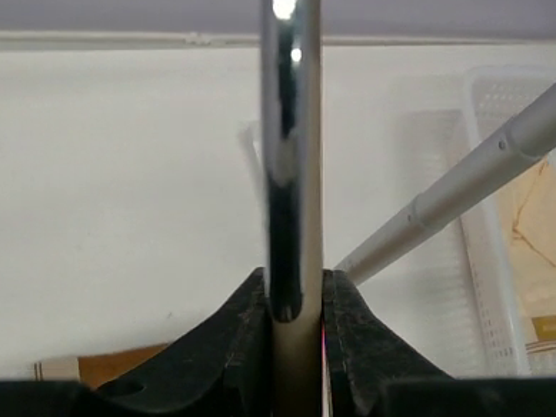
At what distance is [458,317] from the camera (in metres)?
0.568

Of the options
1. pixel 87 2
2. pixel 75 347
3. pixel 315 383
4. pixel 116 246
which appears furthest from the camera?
pixel 87 2

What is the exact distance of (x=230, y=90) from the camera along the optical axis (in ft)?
1.976

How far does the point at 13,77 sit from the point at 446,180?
450mm

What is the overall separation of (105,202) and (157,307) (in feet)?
0.362

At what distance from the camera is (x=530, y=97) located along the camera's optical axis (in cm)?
59.7

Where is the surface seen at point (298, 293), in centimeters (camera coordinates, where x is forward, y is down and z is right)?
(11.7, 1.8, 0.4)

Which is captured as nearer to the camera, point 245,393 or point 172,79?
point 245,393

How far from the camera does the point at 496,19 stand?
2.296ft

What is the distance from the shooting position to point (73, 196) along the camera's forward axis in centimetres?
52.5

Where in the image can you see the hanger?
(292, 124)

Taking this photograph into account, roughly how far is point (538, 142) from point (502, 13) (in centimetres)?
56.0

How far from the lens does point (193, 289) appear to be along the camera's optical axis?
0.519m

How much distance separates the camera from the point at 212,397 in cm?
6.9

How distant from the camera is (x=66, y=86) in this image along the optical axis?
56.2cm

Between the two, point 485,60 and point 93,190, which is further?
point 485,60

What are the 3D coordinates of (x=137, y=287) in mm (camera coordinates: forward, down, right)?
(508, 71, -124)

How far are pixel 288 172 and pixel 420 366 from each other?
0.161 ft
